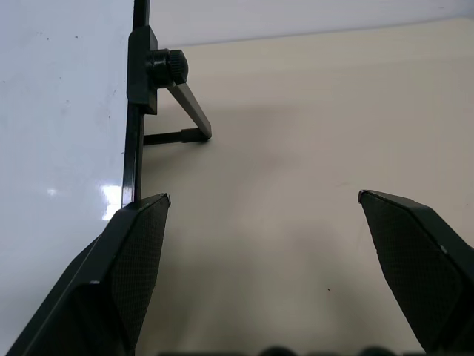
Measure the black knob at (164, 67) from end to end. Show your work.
Real size ≈ 1.8 cm
Endpoints: (146, 70), (187, 65)
Size in the image = sqrt((187 - 146)^2 + (70 - 65)^2) = 41 px
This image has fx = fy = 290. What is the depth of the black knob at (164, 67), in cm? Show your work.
Depth = focal length * real size / size in the image = 290 * 1.8 / 41 = 12.7 cm
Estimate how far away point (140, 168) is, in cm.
12.2
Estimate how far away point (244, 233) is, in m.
0.183
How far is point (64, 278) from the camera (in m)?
0.063
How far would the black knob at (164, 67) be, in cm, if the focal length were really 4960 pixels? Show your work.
Depth = focal length * real size / size in the image = 4960 * 1.8 / 41 = 217.8 cm
